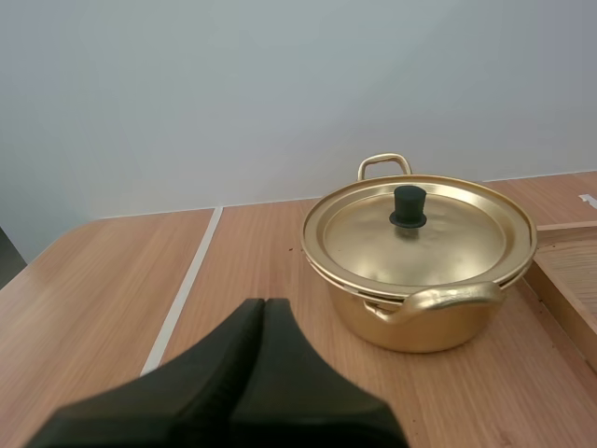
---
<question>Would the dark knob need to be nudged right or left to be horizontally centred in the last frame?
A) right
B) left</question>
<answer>B)</answer>
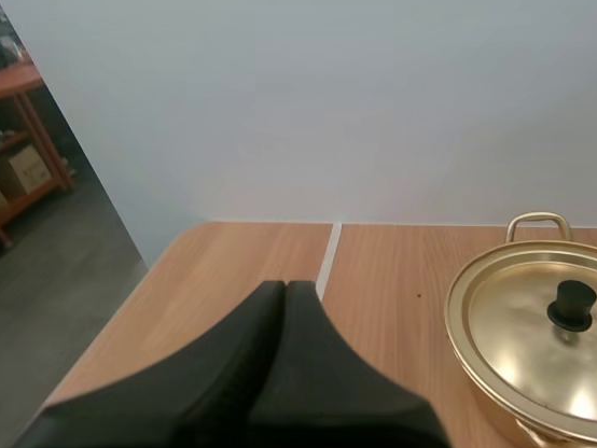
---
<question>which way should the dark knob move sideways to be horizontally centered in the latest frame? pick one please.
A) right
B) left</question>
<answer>B)</answer>
